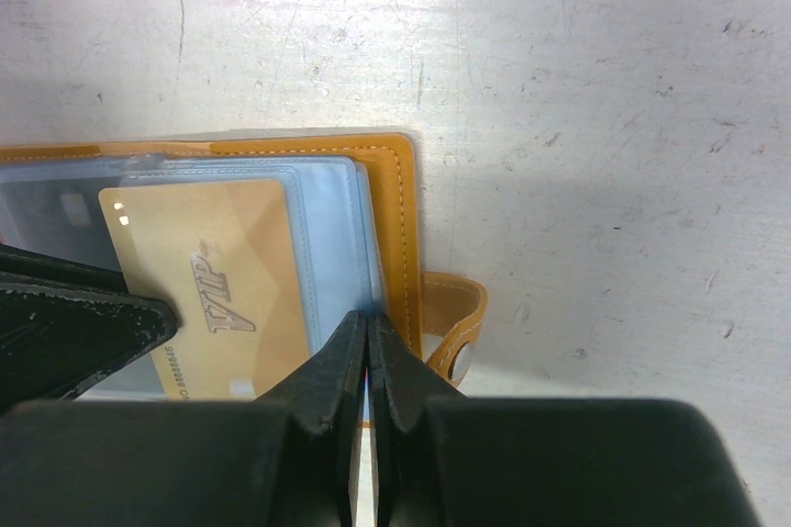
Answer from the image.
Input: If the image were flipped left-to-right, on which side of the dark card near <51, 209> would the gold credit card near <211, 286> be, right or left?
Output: Left.
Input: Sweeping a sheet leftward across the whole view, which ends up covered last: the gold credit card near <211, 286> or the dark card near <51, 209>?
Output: The dark card.
